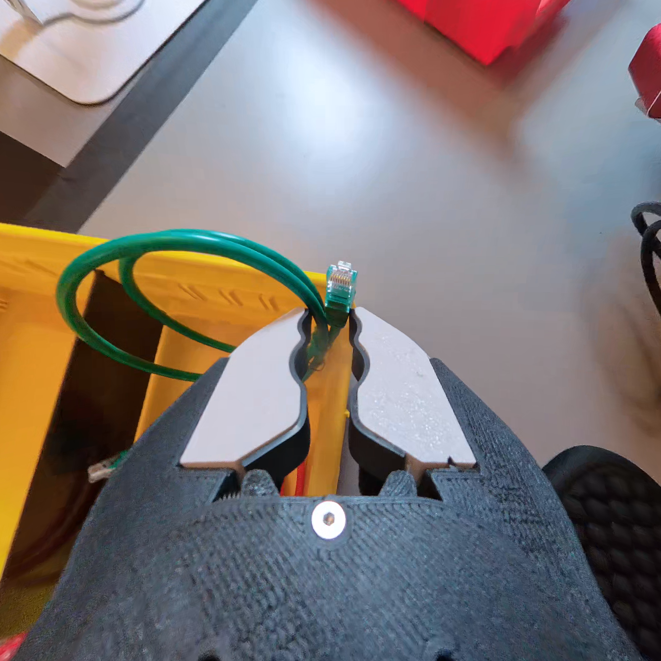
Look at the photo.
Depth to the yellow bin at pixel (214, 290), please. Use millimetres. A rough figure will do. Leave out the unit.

160

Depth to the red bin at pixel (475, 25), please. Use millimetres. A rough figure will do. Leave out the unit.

256

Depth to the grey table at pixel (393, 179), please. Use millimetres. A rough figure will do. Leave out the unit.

257

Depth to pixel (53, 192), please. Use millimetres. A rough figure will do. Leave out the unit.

243

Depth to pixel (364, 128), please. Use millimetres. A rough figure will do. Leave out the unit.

265

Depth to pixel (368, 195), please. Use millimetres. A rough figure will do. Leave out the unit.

254

